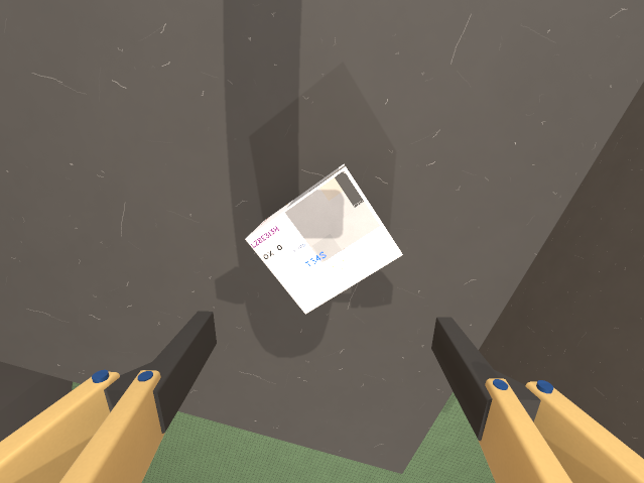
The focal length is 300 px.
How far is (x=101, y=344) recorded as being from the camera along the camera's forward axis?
40.4cm

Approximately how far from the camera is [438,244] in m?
0.342

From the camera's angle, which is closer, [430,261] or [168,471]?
[430,261]

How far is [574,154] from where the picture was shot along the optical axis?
1.008ft

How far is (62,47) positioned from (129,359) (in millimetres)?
365

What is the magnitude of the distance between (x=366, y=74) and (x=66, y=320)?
0.472m

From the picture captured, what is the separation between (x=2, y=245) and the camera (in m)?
0.368

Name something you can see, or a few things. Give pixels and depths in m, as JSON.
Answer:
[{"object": "box", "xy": [324, 241], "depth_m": 0.270}]

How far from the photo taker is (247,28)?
0.952 feet

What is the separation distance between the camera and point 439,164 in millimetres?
317

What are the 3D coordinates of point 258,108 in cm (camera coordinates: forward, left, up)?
(31.0, 6.3, 13.5)

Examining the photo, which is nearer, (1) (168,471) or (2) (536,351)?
(2) (536,351)

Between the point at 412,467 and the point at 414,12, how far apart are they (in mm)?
1652

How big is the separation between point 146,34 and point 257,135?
134 mm

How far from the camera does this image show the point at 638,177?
1.730 ft

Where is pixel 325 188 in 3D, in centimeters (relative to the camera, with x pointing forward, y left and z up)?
(25.7, -0.4, 4.5)

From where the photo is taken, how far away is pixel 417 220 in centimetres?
33.5
